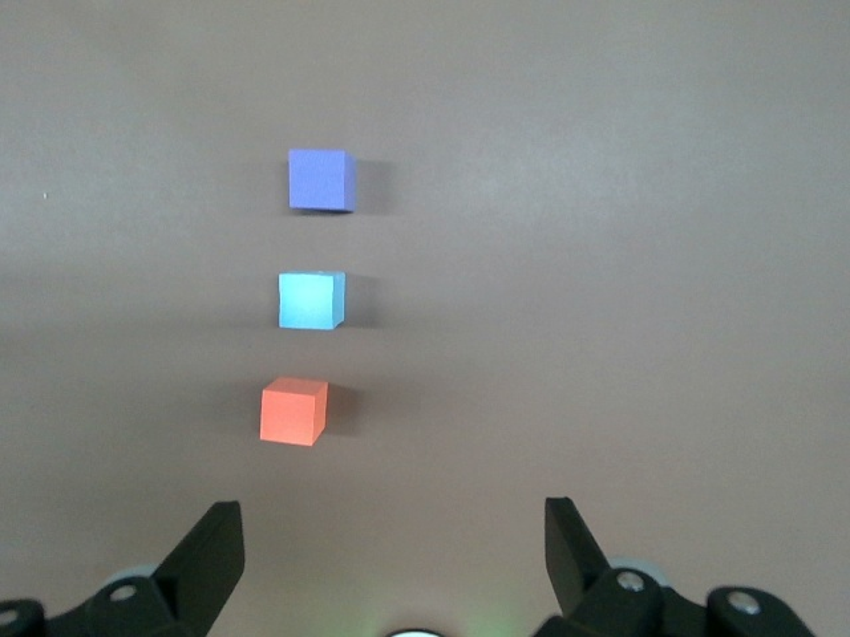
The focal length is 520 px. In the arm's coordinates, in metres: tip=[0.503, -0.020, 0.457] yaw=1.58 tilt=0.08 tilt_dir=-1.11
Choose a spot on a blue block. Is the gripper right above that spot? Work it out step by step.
Blue block: pixel (323, 175)
Going straight down, the gripper lands at: (444, 311)
Gap right in the image ≈ -0.126 m
Gap up in the image ≈ 0.153 m
Image right, in the arm's axes = (cos(yaw), sin(yaw)) = (cos(1.58), sin(1.58)) = (-0.009, 1.000)
Image up, in the arm's axes = (-sin(yaw), cos(yaw)) = (-1.000, -0.009)
Move = gap right × image right + gap up × image up = -0.126 × (-0.009, 1.000) + 0.153 × (-1.000, -0.009) = (-0.152, -0.127) m
New position = tip + move = (0.503, -0.020) + (-0.152, -0.127) = (0.351, -0.147) m
Length of the move = √((-0.152)² + (-0.127)²) = 0.198 m
Lined up (within 0.02 m)? 0.198 ≥ 0.02, so no
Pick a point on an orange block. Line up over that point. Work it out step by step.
Orange block: pixel (294, 410)
Going straight down, the gripper lands at: (444, 311)
Gap right in the image ≈ -0.171 m
Gap up in the image ≈ -0.106 m
Image right, in the arm's axes = (cos(yaw), sin(yaw)) = (cos(1.58), sin(1.58)) = (-0.009, 1.000)
Image up, in the arm's axes = (-sin(yaw), cos(yaw)) = (-1.000, -0.009)
Move = gap right × image right + gap up × image up = -0.171 × (-0.009, 1.000) + (-0.106) × (-1.000, -0.009) = (0.108, -0.170) m
New position = tip + move = (0.503, -0.020) + (0.108, -0.170) = (0.611, -0.190) m
Length of the move = √(0.108² + (-0.170)²) = 0.201 m
Lined up before the move (within 0.02 m)? 0.201 ≥ 0.02, so no
